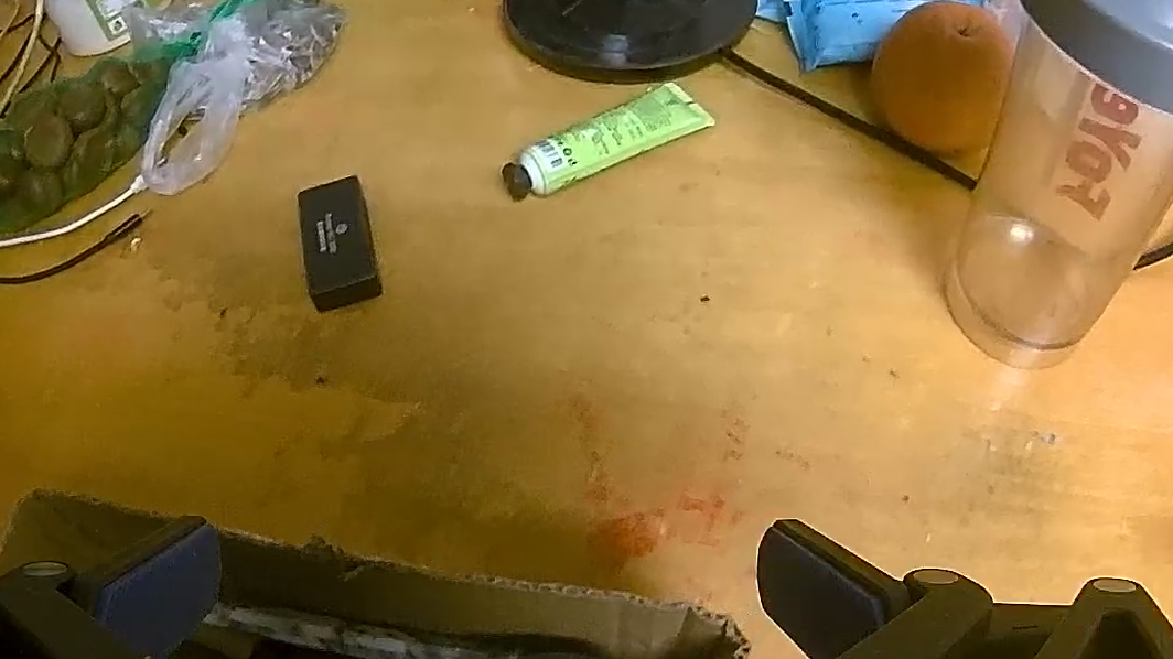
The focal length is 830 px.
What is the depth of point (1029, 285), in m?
0.28
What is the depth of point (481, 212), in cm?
39.9
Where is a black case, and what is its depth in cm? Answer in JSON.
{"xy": [339, 241], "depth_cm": 38.1}
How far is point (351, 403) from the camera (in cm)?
34.6
